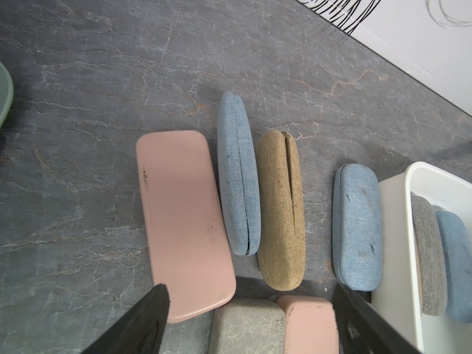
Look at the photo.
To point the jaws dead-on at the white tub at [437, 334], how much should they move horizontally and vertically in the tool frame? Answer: Shift 11.3 in right and 9.8 in down.
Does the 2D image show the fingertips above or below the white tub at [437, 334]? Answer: The fingertips appear above the white tub at [437, 334] in the 2D image.
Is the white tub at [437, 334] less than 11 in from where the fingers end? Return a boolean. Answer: False
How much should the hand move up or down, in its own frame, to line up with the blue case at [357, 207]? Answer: Move 2.5 in down.
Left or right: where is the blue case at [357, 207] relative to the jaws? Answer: That's right.
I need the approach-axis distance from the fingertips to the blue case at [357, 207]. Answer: 6.3 in along the approach axis.
